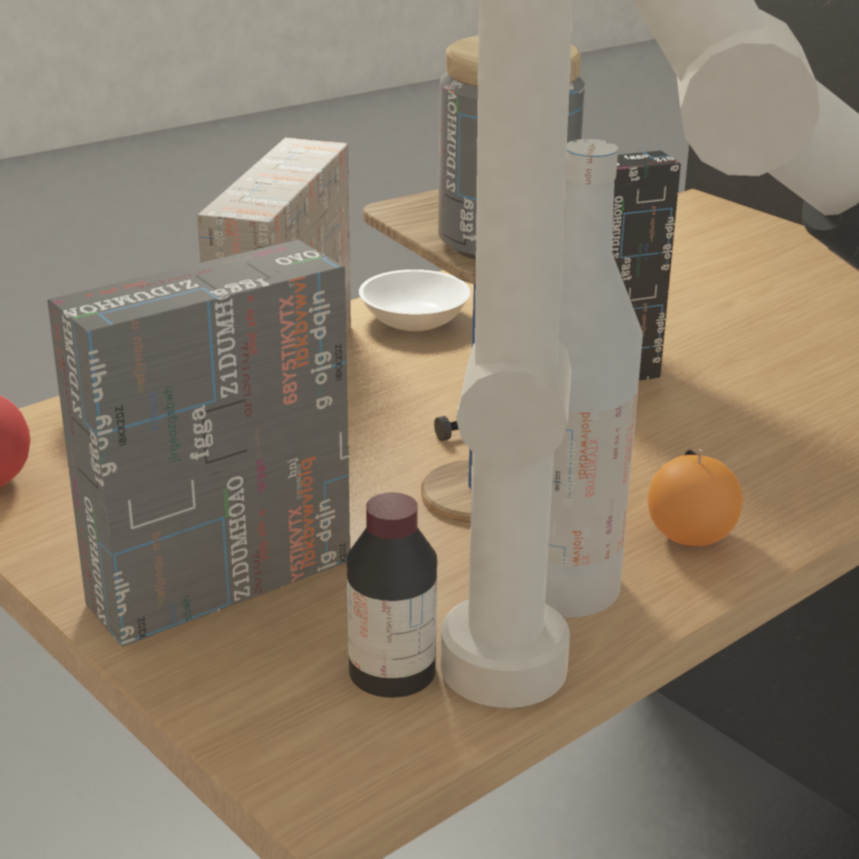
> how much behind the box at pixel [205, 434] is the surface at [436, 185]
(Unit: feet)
9.6
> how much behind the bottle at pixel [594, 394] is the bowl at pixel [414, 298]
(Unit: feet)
1.7
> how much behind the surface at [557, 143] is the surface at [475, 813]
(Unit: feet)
3.5
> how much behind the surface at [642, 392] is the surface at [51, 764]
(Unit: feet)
2.1
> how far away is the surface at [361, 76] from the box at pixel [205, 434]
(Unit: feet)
12.6
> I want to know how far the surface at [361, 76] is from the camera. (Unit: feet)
14.9
